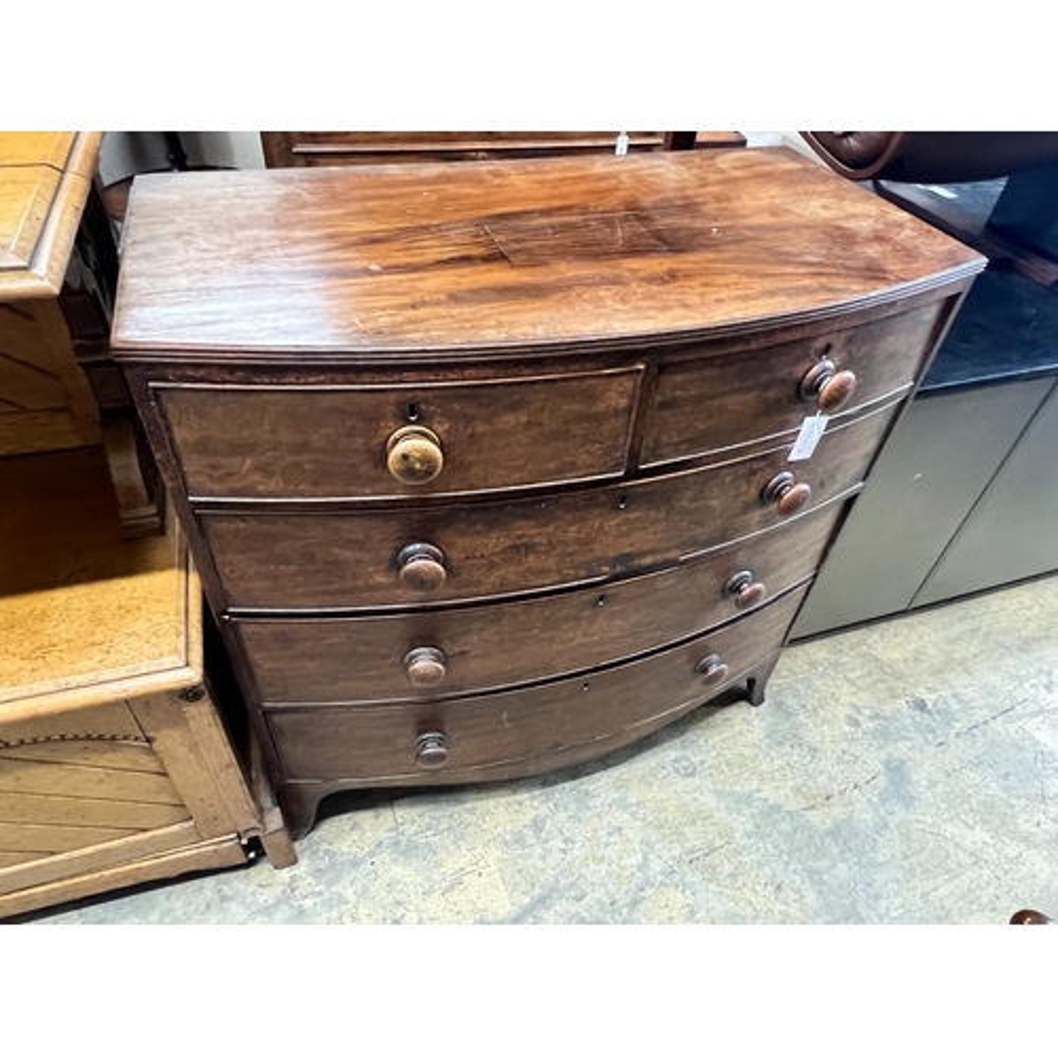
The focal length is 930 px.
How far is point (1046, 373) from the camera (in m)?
1.838
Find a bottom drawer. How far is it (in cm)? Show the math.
Location: (521, 714)
Endpoints: (284, 769), (779, 646)
Apparent size = sqrt((779 - 284)^2 + (769 - 646)^2) = 510 px
Physical size: about 90.4 cm
Distance from the camera = focal length * physical size / apparent size = 930 * 90.4 / 510 = 164.8 cm
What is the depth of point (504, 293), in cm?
112.5
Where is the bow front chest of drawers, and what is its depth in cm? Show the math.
Location: (515, 436)
Endpoints: (185, 513), (940, 335)
Apparent size = sqrt((940 - 185)^2 + (513 - 335)^2) = 776 px
Physical size: about 104.9 cm
Distance from the camera = focal length * physical size / apparent size = 930 * 104.9 / 776 = 125.7 cm
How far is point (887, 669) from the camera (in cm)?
230.4
